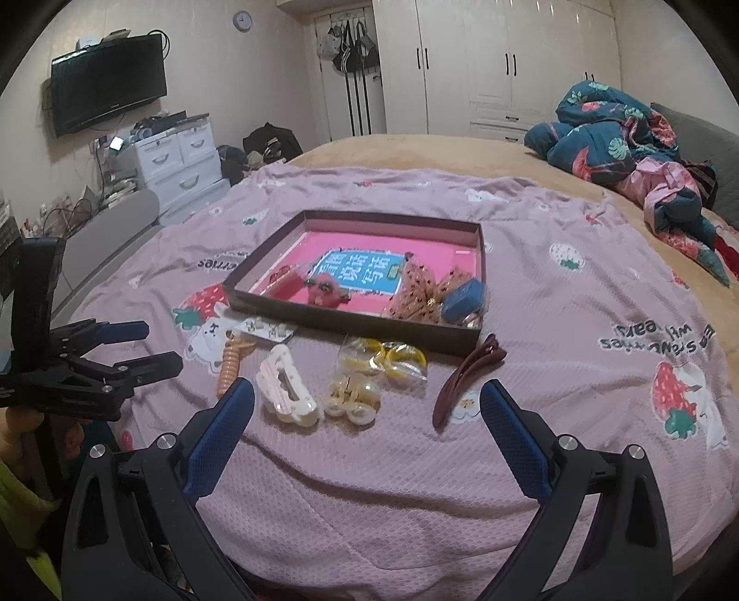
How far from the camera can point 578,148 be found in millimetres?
776

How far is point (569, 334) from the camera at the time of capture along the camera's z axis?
25.3cm

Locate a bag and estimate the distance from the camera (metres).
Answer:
[387, 358], 0.249 metres

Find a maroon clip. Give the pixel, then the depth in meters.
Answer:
[465,371], 0.233 meters

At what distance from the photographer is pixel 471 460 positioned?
0.576ft

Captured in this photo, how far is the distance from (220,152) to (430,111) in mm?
1846

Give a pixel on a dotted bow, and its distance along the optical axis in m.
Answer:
(415,287), 0.310 m

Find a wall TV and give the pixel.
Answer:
(109, 81)

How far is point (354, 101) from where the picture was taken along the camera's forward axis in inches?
106.91

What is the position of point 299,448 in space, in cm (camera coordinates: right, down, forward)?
(-5.3, 11.3, 19.8)

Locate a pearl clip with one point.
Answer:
[351, 397]

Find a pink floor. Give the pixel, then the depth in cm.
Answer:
(314,248), 44.1 cm

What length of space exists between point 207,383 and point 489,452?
0.873 feet

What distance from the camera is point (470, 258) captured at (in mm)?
388

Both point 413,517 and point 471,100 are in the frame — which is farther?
point 471,100

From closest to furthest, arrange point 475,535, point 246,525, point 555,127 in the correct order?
1. point 475,535
2. point 246,525
3. point 555,127

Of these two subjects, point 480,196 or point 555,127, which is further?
point 555,127

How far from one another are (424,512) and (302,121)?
3448 mm

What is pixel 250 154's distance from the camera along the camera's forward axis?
1.81 m

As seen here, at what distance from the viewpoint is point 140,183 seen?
97.8 centimetres

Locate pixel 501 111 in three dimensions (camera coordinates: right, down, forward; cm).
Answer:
(121.5, -173.5, 190.6)

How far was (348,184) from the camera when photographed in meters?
0.62

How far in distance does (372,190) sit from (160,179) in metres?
1.22
